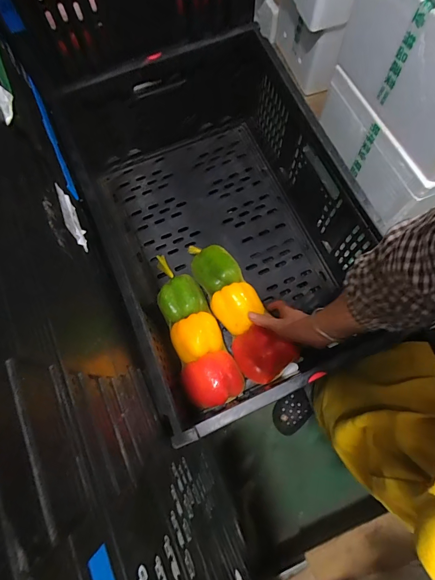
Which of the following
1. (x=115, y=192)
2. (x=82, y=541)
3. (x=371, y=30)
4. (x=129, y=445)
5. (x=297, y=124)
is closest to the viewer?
(x=82, y=541)

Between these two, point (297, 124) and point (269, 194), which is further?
point (269, 194)

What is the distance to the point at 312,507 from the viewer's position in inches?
43.04

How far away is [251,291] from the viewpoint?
2.015ft

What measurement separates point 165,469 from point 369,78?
1.25m

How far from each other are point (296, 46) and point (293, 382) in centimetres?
132.2

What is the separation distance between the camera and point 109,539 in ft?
0.57

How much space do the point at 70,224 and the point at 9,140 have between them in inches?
3.85

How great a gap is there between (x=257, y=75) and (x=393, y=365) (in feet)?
1.80

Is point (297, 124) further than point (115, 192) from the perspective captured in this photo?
No

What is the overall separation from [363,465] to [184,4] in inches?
31.15

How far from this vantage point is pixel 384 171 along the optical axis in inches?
40.40

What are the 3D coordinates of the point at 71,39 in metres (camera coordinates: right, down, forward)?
(-0.234, -0.403, 0.549)

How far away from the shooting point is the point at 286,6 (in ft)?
4.26

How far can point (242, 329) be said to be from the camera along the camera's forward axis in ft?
1.96

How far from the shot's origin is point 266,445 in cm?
115.9

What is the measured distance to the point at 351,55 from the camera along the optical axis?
1010mm

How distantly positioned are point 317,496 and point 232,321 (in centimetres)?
84.3

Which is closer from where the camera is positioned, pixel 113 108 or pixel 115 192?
pixel 113 108

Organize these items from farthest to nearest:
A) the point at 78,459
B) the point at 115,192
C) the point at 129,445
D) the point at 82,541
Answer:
1. the point at 115,192
2. the point at 129,445
3. the point at 78,459
4. the point at 82,541

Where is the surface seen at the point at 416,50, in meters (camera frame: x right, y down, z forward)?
(0.463, -0.557, 0.793)

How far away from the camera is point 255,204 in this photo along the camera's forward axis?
746mm

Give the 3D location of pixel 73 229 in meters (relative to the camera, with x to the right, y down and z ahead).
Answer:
(-0.165, -0.070, 0.393)
